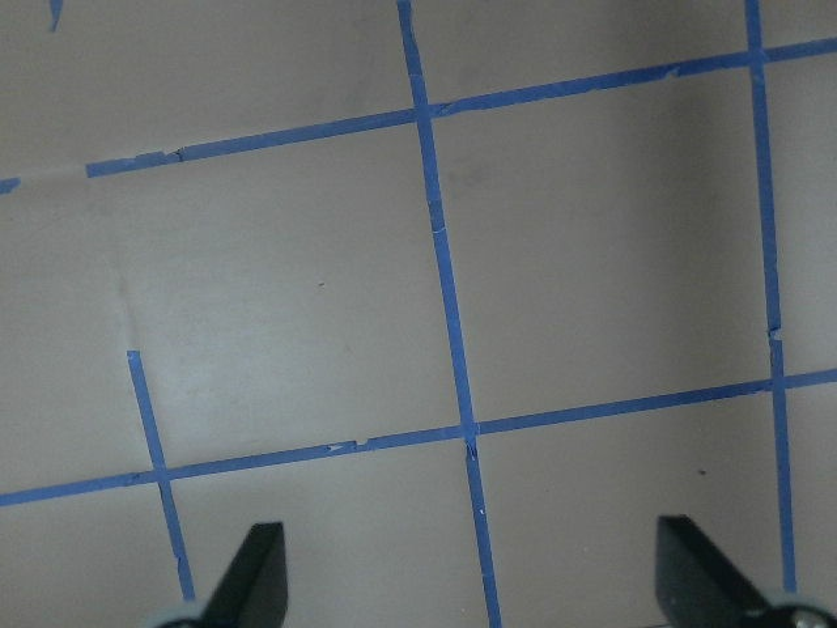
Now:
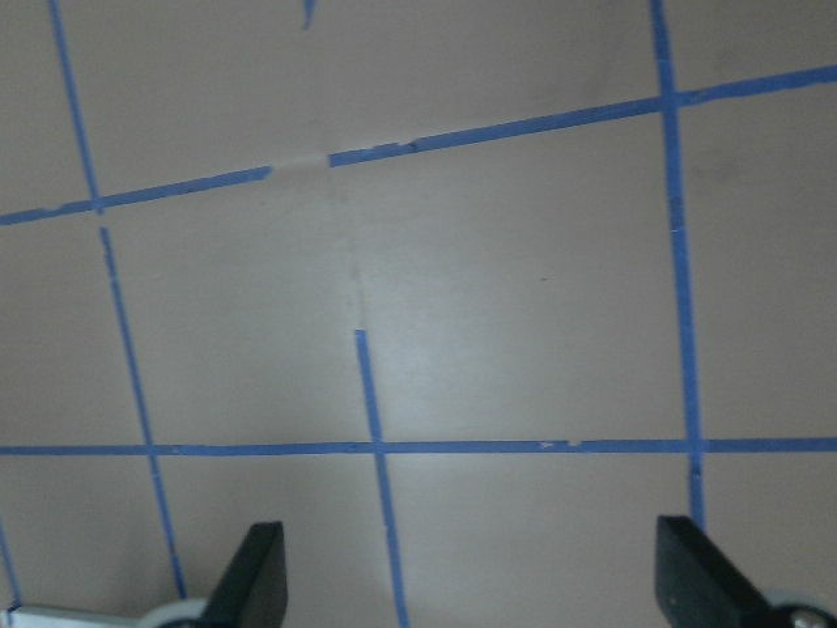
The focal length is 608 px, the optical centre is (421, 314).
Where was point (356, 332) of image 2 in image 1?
[128, 354]
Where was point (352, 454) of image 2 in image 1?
[133, 486]
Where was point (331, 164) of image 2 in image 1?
[89, 174]
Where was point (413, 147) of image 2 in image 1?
[179, 156]
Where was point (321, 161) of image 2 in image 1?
[77, 172]
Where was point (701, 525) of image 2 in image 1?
[483, 505]
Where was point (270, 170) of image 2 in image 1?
[18, 183]
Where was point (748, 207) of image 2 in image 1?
[495, 209]
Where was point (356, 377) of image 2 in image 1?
[131, 401]
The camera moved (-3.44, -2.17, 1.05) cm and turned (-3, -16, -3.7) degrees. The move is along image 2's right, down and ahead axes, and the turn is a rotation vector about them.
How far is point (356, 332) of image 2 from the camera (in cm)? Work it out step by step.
Same point in image 1: (128, 354)
Lens distortion: small
Without the rotation = (128, 354) rotated by (3, 16, 3.7) degrees = (316, 308)
Disparity in x = 316 - 356 = -40 px
Pixels from centre = 316 - 421 = -105 px
Depth = (focal length × move right - pixels from centre × move ahead) / disparity = (608 × (-3.44) - (-105) × 1.05) / (-40) = (-2091.52 - (-110.25)) / (-40) = -1981.27 / (-40) = 49.5 cm
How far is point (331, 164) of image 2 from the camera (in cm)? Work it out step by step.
Same point in image 1: (89, 174)
Lens distortion: small
Without the rotation = (89, 174) rotated by (3, 16, 3.7) degrees = (291, 141)
Disparity in x = 291 - 331 = -40 px
Pixels from centre = 291 - 421 = -130 px
Depth = (focal length × move right - pixels from centre × move ahead) / disparity = (608 × (-3.44) - (-130) × 1.05) / (-40) = (-2091.52 - (-136.5)) / (-40) = -1955.02 / (-40) = 48.9 cm
